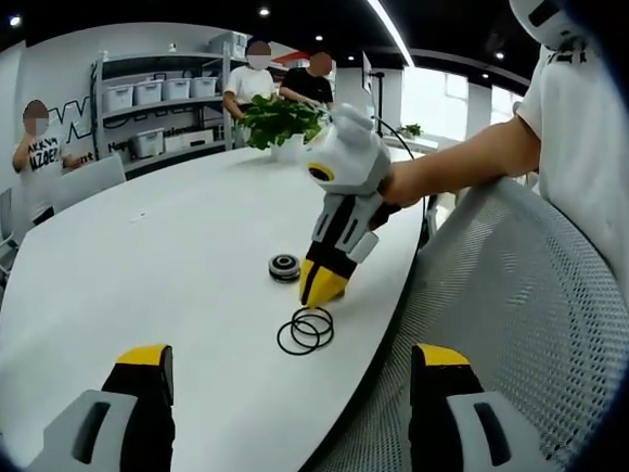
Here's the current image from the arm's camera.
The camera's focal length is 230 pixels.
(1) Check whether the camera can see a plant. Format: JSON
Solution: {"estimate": true}
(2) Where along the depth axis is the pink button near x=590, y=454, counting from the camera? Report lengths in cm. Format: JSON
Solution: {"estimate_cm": null}
